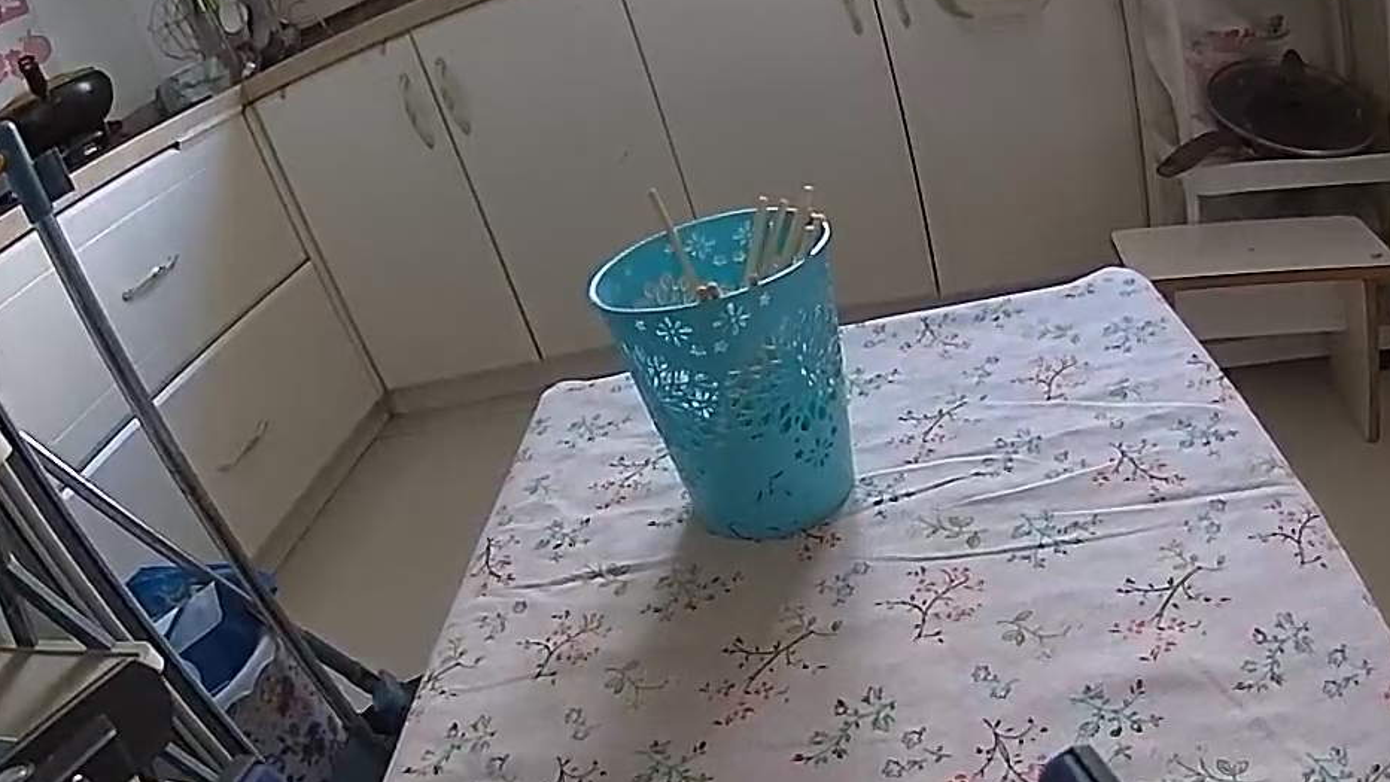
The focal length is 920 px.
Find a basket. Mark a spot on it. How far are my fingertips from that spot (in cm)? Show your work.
Where the fingertips would meet: pixel (672, 764), depth ≈ 12.9 cm
Basket: pixel (736, 377), depth ≈ 46.6 cm
Forward = object depth - fingertip depth = 46.6 - 12.9 = 33.7 cm
Right of the fingertips ≈ 3.6 cm
Down from the fingertips ≈ -10.5 cm
Distance = sqrt(forward^2 + right^2 + down^2) = sqrt(33.7^2 + 3.6^2 + (-10.5)^2) = 35.5 cm
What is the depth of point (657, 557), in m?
0.553
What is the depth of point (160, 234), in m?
1.300
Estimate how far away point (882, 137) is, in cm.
132.2
